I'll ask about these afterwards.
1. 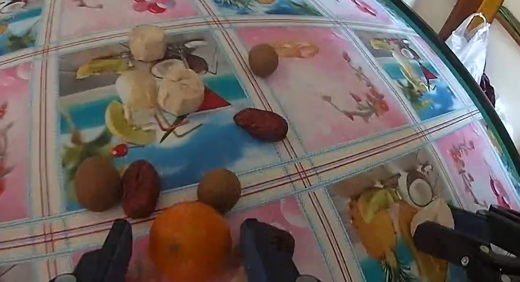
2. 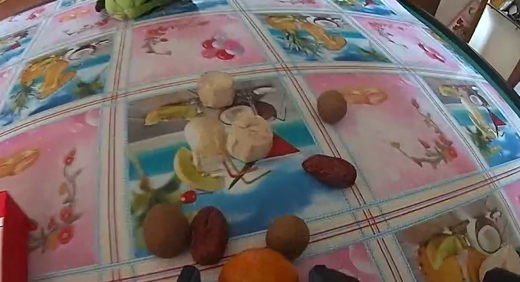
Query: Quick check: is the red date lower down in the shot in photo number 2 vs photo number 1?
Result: yes
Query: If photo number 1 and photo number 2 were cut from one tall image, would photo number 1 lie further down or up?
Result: down
